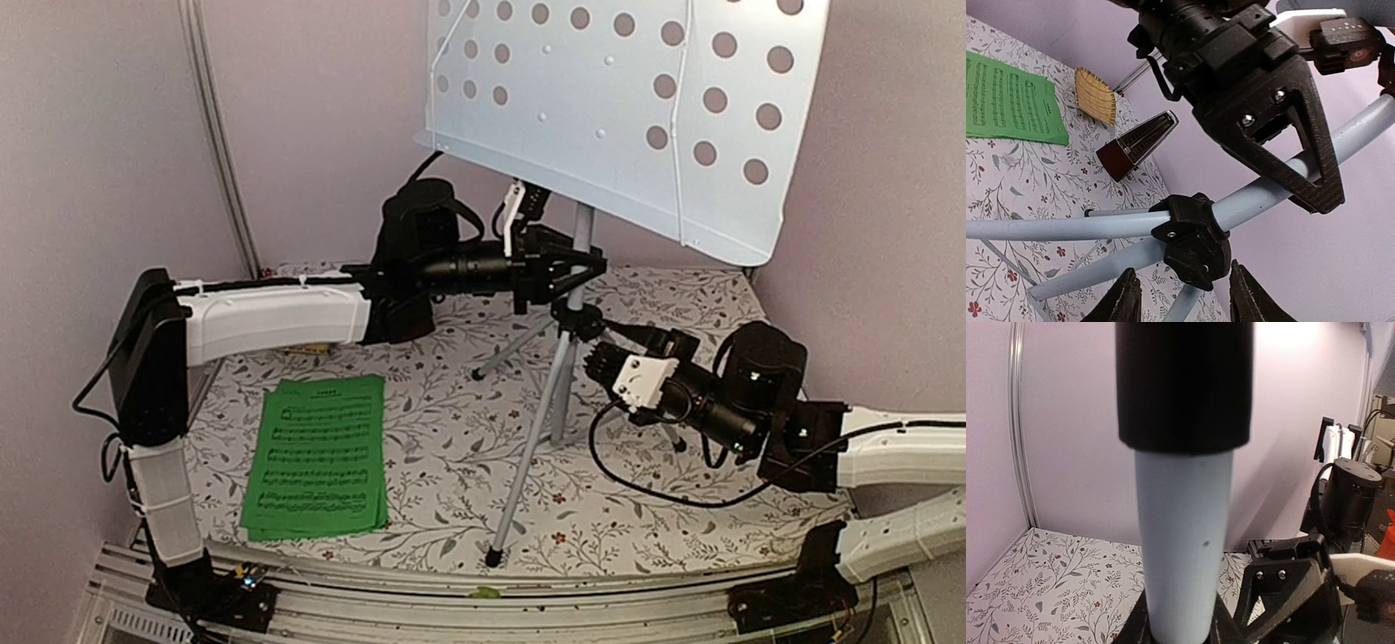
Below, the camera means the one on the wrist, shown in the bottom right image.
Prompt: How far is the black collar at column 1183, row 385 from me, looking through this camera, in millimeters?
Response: It's about 38 mm away.

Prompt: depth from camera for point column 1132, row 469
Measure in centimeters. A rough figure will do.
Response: Approximately 60 cm.

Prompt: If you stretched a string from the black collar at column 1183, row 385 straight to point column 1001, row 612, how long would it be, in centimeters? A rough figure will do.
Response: 58 cm or so.

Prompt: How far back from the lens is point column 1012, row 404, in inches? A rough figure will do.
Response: Point column 1012, row 404 sits about 20 in away.

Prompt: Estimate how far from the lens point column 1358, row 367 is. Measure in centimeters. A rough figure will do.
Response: 47 cm from the camera.

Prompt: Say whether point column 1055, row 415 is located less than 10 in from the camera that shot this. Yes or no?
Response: no

